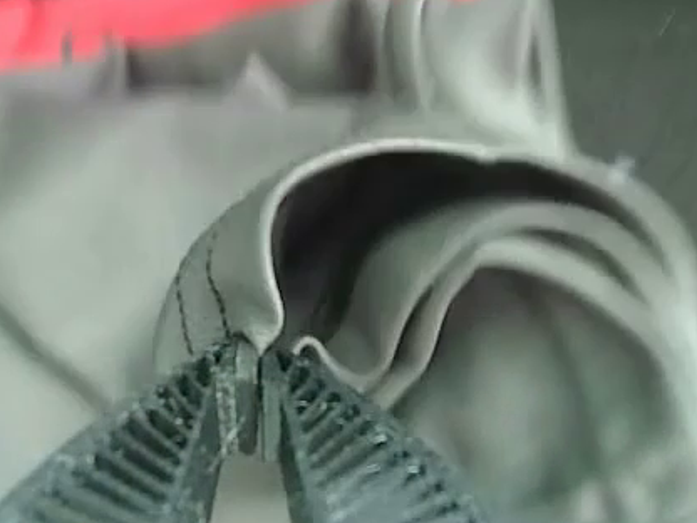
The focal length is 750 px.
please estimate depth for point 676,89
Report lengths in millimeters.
280 millimeters
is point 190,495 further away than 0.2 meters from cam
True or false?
false
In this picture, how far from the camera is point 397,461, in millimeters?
87 millimeters
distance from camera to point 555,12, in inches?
10.6 inches
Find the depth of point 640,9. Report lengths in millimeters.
278 millimeters
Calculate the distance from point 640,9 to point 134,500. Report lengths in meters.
0.263 meters
